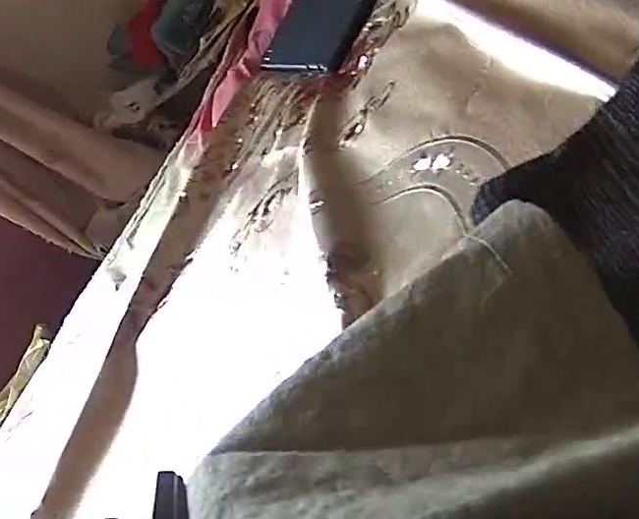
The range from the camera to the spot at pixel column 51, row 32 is 194 centimeters.
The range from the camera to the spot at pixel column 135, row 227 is 108 centimeters.
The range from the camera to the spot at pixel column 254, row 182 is 66 centimeters.
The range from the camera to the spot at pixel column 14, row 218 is 190 centimeters.
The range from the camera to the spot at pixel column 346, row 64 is 70 centimeters.
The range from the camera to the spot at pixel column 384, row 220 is 40 centimeters.
